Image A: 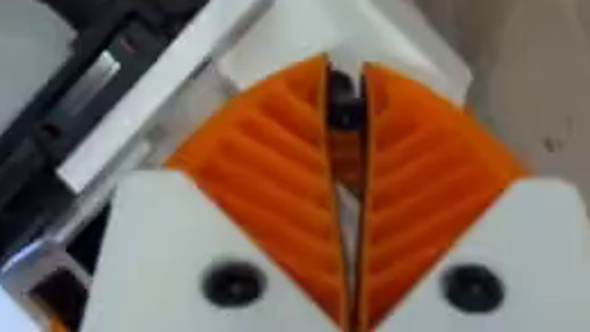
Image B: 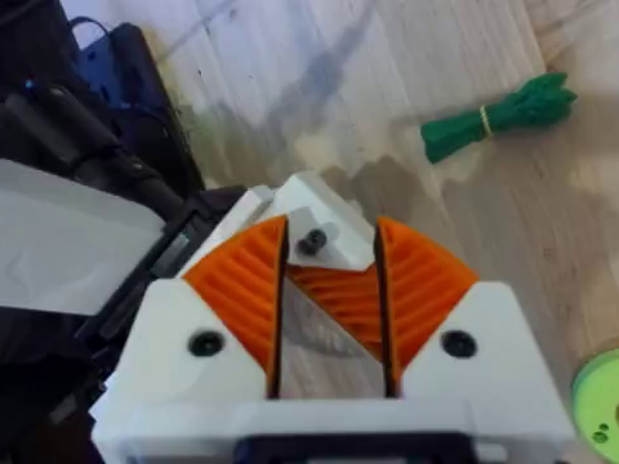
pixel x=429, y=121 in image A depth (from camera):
17.3 centimeters
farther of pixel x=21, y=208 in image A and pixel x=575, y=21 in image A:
pixel x=575, y=21 in image A
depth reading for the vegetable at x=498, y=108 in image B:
31.2 centimeters
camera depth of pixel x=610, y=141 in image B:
31.1 centimeters
